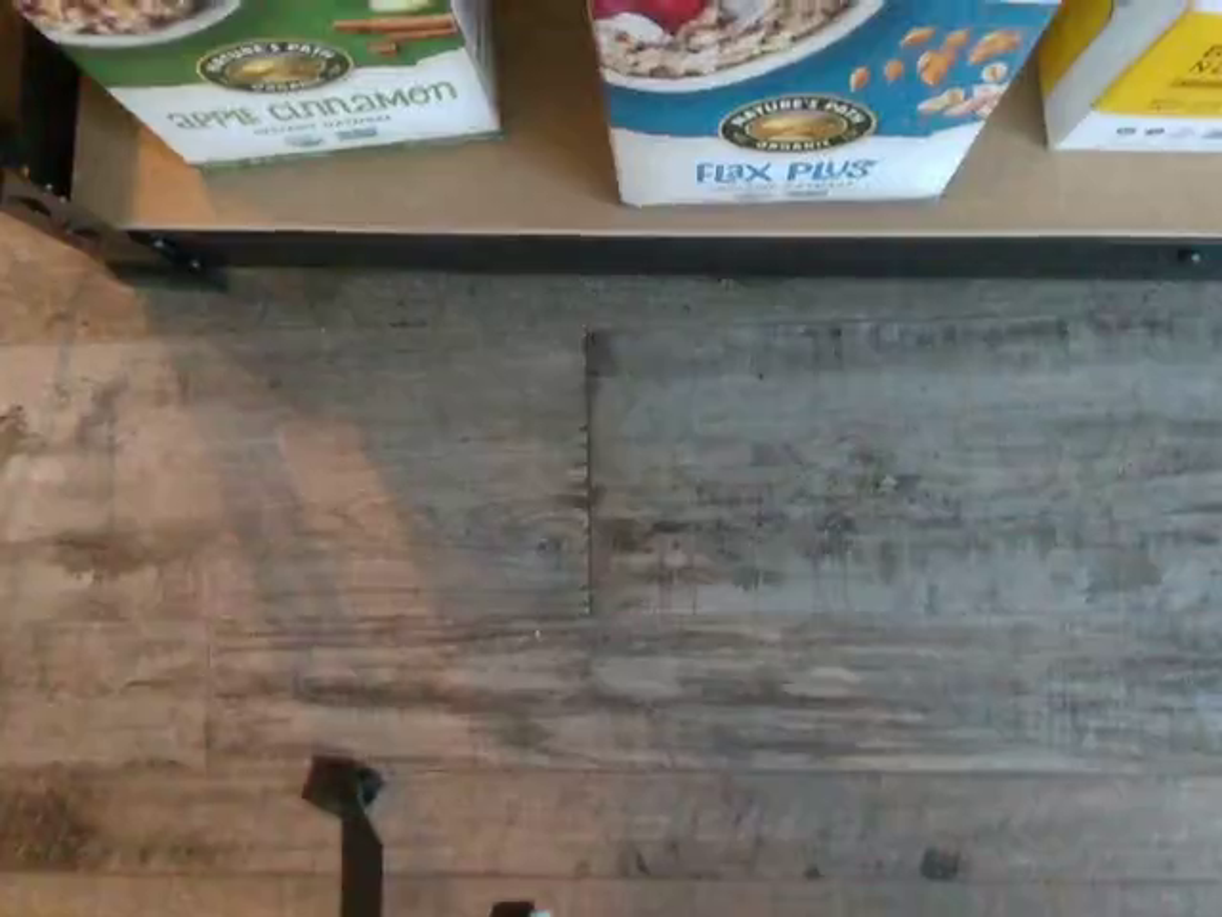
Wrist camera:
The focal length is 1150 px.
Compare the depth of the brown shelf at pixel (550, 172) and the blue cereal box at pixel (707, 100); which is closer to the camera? the blue cereal box
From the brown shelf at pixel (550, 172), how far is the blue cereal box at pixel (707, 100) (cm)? 11.9 cm
